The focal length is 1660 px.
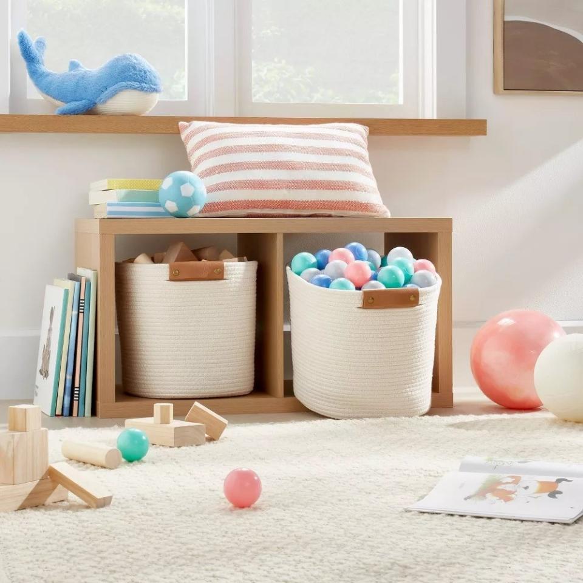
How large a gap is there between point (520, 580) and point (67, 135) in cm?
306

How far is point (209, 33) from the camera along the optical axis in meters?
5.03

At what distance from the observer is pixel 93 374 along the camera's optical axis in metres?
4.21

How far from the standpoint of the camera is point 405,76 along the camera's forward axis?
5.32 metres

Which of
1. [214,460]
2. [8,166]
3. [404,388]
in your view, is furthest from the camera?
[8,166]

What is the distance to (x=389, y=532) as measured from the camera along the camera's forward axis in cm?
231

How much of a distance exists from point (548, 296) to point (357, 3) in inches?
43.6

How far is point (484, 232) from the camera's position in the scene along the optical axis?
521 cm

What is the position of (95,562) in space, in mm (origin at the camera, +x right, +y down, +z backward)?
(-248, 341, -2096)

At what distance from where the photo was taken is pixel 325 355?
3.96 meters

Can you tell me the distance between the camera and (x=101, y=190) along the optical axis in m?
4.37

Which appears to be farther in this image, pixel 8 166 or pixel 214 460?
pixel 8 166

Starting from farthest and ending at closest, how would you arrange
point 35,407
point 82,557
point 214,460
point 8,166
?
1. point 8,166
2. point 214,460
3. point 35,407
4. point 82,557

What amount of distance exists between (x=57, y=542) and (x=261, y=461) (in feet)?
3.04

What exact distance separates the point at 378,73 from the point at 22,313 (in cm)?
140

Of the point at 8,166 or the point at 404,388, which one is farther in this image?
the point at 8,166

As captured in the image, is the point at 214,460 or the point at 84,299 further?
the point at 84,299

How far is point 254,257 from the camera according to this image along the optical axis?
15.3 feet

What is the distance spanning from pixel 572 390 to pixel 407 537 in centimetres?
157

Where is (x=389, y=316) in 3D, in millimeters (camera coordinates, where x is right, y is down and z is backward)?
(230, 58, -3899)

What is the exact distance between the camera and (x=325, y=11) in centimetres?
522

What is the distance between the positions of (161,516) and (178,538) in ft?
0.67

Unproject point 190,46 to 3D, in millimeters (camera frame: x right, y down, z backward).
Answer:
(-307, -748, -5077)
